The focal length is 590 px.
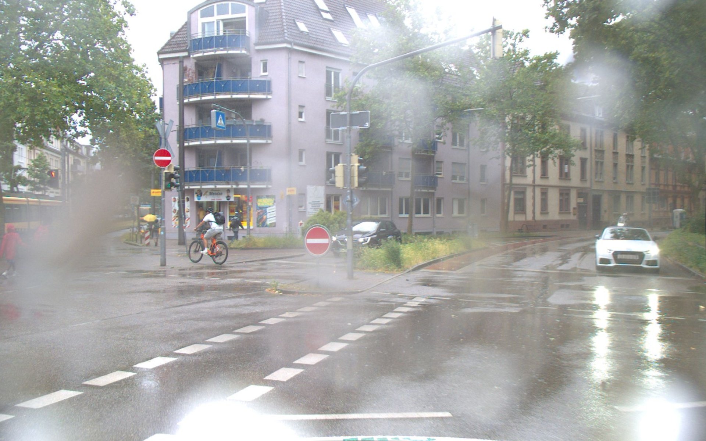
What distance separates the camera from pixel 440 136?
41.2 meters

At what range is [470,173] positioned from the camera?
50.9 metres

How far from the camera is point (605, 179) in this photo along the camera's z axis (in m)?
67.0

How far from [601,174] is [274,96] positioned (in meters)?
43.6

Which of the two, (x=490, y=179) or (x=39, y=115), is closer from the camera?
(x=39, y=115)

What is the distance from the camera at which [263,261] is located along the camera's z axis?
42.0 feet

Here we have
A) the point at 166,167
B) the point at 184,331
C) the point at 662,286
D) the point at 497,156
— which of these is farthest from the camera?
the point at 497,156

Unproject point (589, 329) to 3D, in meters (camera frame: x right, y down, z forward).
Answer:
(3.37, 1.56, 8.65)

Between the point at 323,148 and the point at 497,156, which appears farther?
the point at 497,156

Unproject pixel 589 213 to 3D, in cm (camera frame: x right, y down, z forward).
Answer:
(2508, -37, 6455)

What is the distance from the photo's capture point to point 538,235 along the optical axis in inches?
1982

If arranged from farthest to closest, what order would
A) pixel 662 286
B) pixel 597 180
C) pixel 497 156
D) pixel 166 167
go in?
pixel 597 180 → pixel 497 156 → pixel 166 167 → pixel 662 286

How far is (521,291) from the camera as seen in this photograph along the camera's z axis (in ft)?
42.2

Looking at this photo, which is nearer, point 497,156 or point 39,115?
point 39,115

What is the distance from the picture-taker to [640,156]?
73158 mm

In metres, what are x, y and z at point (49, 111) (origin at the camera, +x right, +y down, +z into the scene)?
(-10.52, -3.42, 20.23)

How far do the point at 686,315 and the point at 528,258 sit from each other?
1245 cm

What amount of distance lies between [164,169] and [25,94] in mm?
5920

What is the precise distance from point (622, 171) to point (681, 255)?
55.3 metres

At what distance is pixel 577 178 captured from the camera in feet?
206

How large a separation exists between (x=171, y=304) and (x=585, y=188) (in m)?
60.2

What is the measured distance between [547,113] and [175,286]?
122 feet

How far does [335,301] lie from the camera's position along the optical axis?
12.8 meters
